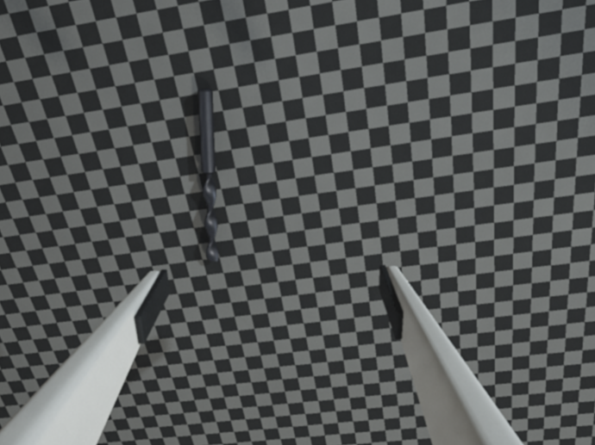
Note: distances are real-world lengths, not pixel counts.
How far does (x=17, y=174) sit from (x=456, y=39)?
0.218m

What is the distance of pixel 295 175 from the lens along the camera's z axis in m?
0.233

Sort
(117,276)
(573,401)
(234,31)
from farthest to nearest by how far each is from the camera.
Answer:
(573,401), (117,276), (234,31)

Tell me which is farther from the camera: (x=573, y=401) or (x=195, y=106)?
(x=573, y=401)

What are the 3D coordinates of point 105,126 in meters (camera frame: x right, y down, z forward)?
(-0.091, -0.046, 0.227)

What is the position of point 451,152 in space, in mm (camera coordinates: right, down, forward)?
(72, -33, 225)

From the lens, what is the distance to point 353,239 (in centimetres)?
24.5

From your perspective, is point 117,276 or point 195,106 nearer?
point 195,106

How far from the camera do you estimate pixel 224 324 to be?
27.0 centimetres

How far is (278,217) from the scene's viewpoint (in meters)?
0.242

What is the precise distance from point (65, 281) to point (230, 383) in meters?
0.111

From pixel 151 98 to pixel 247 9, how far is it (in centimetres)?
6.0

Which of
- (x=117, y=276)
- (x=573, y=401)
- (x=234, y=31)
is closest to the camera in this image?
(x=234, y=31)

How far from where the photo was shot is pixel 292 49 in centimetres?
21.0

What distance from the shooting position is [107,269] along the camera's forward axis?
0.849 feet

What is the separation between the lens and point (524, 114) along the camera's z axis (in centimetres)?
21.7

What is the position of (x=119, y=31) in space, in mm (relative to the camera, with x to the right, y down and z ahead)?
(-79, -84, 210)

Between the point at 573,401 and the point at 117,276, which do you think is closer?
the point at 117,276

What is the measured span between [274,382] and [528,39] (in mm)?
221

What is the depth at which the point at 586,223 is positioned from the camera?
0.236 m

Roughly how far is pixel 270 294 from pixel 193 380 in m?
0.078

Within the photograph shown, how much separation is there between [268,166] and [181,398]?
158mm

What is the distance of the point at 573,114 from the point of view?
21.6cm
